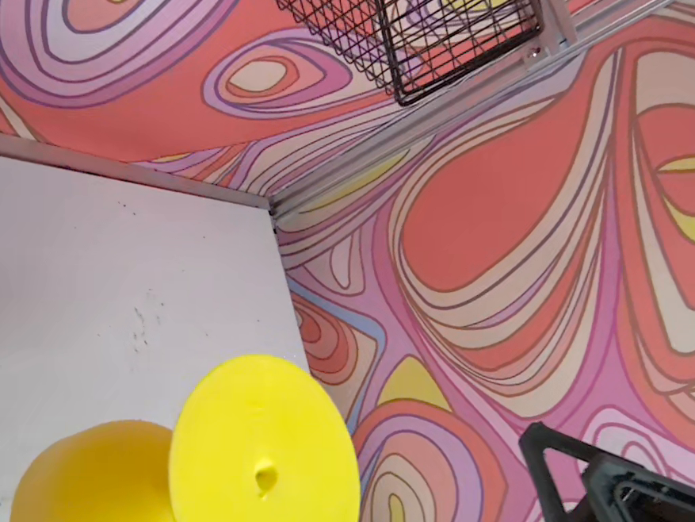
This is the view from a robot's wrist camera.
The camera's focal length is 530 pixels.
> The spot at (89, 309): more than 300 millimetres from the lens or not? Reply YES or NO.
YES.
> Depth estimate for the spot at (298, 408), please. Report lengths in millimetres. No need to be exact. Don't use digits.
One hundred eighty-one millimetres.
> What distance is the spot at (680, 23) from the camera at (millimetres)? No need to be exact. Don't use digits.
Six hundred eighty-four millimetres.
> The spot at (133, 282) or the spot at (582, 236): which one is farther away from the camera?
The spot at (582, 236).
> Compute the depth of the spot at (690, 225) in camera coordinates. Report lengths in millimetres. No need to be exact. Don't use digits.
Six hundred fifty-four millimetres.
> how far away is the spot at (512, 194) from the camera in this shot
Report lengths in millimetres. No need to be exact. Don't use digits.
Seven hundred fifty-two millimetres.
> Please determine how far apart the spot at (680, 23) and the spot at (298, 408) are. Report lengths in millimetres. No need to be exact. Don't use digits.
Six hundred ninety-two millimetres.
